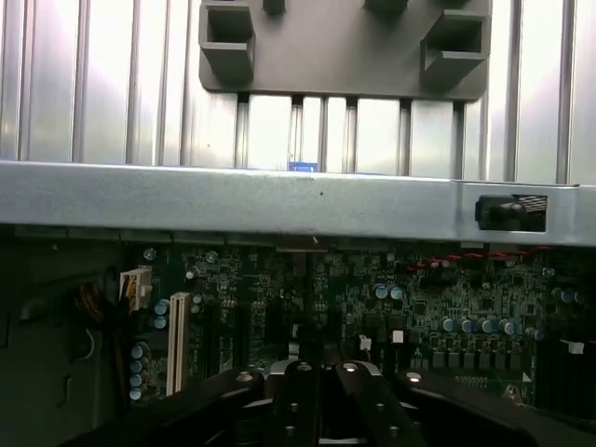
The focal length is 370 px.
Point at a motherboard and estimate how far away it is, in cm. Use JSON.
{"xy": [468, 314], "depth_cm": 24.8}
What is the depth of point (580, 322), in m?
0.247
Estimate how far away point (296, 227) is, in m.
0.097
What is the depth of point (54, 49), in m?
0.267
